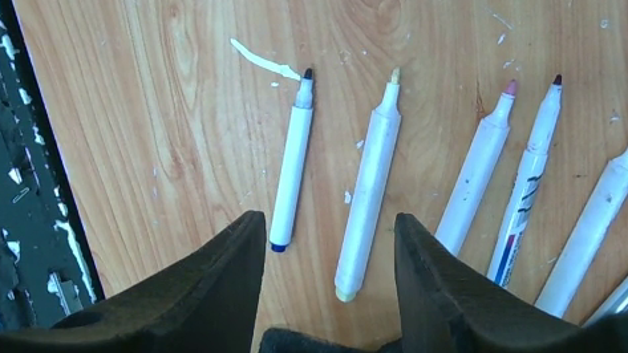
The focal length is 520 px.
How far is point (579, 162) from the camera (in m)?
0.223
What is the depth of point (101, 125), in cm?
24.2
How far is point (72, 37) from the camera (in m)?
0.230
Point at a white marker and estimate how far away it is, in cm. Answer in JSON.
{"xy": [385, 121], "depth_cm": 22.0}
